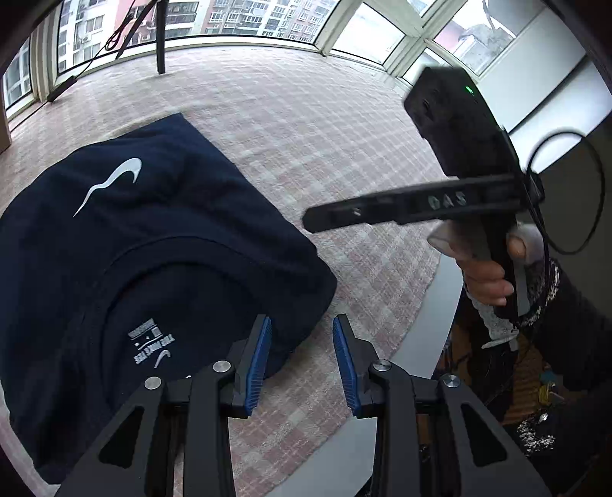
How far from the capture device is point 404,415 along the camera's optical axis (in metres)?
0.05

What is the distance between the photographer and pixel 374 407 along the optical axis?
63mm

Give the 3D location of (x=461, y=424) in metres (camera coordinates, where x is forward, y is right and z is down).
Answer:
(0.042, 0.044, 0.047)

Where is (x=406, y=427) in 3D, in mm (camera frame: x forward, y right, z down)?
(47, 28, 46)

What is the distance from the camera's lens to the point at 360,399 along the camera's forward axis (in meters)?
0.07

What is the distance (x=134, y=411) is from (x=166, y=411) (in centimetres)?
1.2

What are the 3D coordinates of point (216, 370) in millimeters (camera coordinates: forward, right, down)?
(72, -31, 39)

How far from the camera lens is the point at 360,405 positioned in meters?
0.06

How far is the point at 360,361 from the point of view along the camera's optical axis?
84 mm

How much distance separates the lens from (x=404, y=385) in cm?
6.4

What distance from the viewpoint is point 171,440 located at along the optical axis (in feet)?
0.16

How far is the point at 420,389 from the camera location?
6.6 cm

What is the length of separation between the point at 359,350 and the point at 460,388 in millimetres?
45

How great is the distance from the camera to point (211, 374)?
7.0 centimetres
